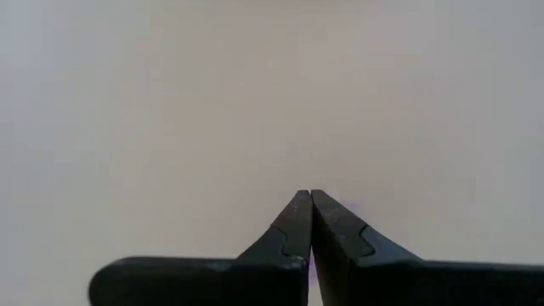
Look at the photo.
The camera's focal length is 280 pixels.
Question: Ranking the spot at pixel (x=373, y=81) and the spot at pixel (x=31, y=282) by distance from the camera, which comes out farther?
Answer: spot at pixel (x=31, y=282)

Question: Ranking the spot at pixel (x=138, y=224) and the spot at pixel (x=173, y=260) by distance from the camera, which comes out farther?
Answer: spot at pixel (x=138, y=224)

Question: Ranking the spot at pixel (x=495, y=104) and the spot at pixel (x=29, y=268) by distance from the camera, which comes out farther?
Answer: spot at pixel (x=29, y=268)

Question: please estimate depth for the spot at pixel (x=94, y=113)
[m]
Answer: 0.185

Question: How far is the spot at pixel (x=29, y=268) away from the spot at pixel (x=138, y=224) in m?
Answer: 0.092

